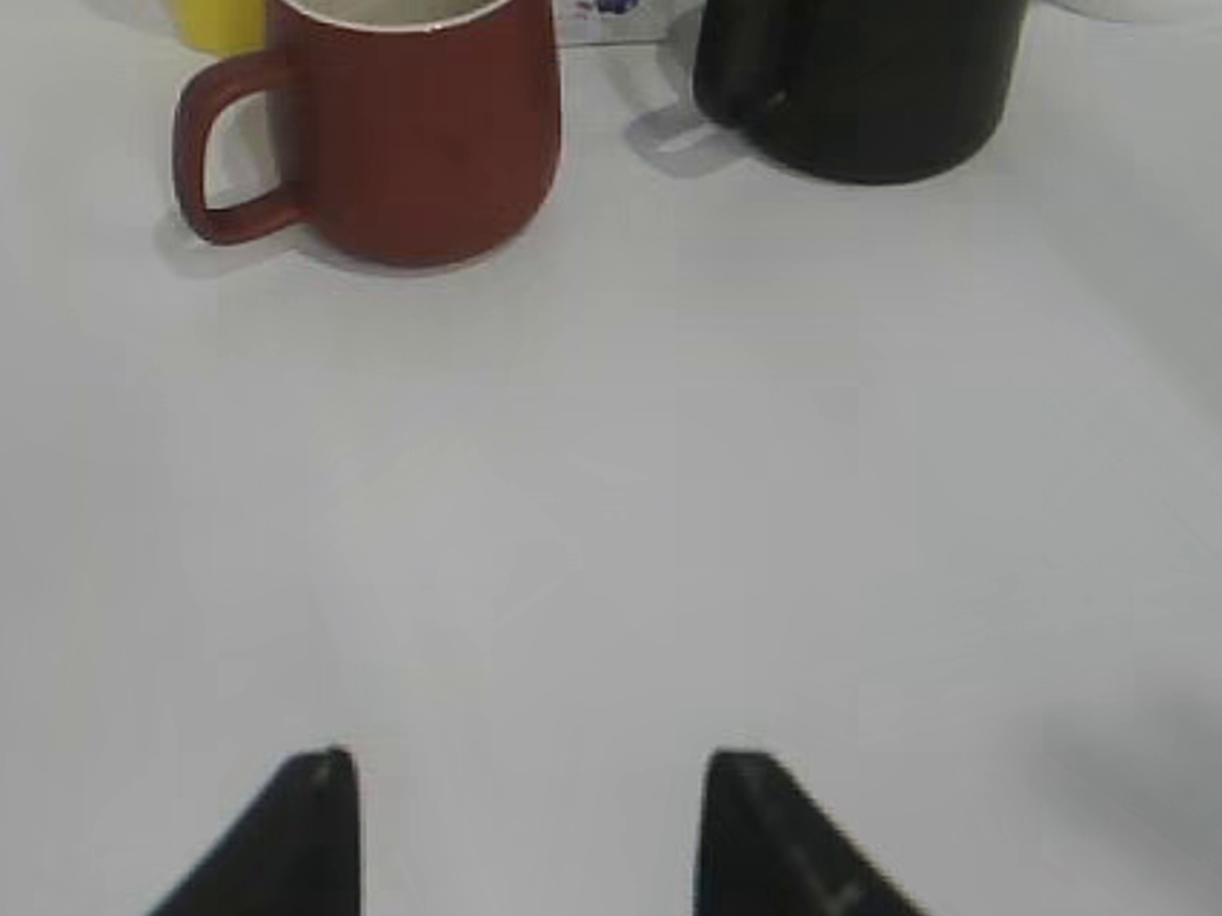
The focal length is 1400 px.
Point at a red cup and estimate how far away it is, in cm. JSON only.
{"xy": [404, 84], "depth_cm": 38.6}
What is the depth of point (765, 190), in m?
0.449
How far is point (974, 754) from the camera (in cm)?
31.5
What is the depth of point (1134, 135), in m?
0.463
